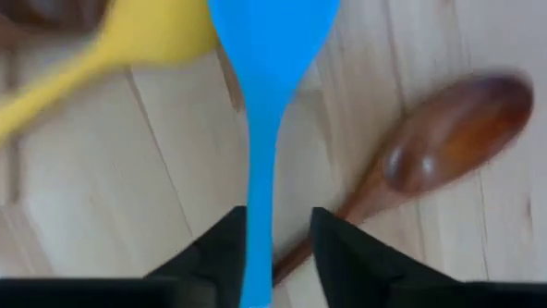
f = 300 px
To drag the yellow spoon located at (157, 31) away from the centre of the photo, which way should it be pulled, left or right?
left
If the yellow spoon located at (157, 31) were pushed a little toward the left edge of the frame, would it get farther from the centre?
yes
